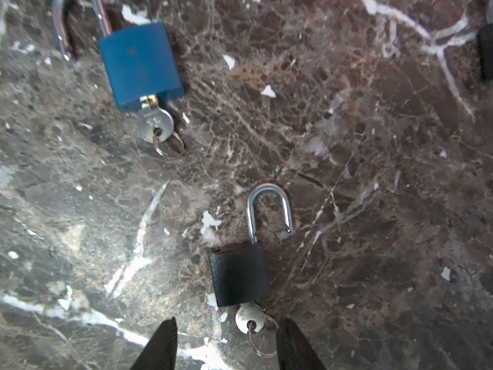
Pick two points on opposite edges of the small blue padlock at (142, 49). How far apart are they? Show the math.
True size ≈ 4.0 cm
Opposite edges: (110, 82), (164, 28)
Apparent size = √((164 - 110)² + (82 - 28)²) = 76 px
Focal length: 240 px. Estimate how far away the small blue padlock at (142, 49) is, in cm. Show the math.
Depth = focal length · true size / apparent size = 240 · 4.0 / 76 = 12.6 cm
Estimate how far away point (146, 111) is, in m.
0.134
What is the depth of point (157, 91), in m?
0.127
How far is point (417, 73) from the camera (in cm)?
14.4
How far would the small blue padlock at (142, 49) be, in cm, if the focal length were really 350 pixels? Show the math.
Depth = focal length · true size / apparent size = 350 · 4.0 / 76 = 18.4 cm
